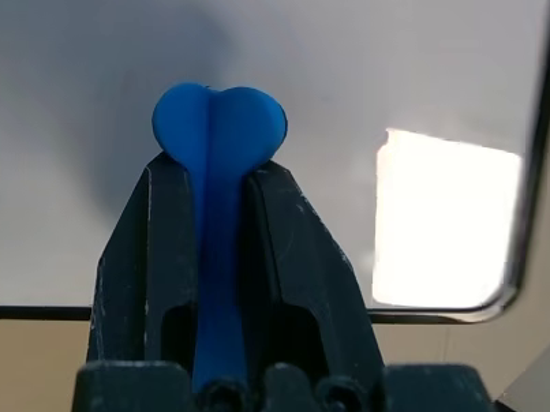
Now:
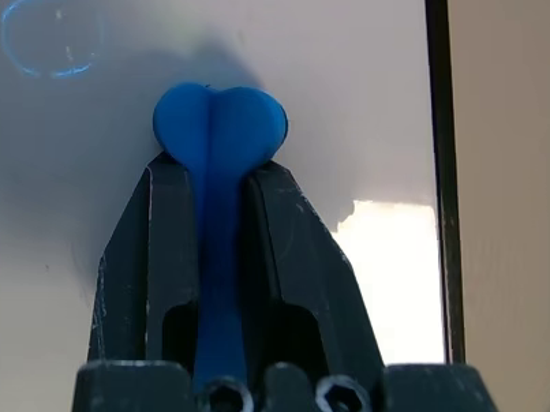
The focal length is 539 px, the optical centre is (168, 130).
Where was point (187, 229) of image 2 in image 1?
on the gripper
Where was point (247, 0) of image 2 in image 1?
out of view
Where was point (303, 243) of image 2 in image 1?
on the gripper
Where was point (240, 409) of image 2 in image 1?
on the gripper
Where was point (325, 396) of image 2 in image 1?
on the gripper
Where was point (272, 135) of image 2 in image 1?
on the gripper
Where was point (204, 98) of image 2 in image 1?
on the gripper
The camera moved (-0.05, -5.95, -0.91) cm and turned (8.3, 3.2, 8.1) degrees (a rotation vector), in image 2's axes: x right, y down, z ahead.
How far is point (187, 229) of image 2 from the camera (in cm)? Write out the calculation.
Same point in image 1: it moves with the camera, so can't triangulate
Depth by eye ~ 9.0 cm
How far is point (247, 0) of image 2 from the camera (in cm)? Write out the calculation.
Same point in image 1: out of view, so can't triangulate
Depth by eye ~ 13.6 cm
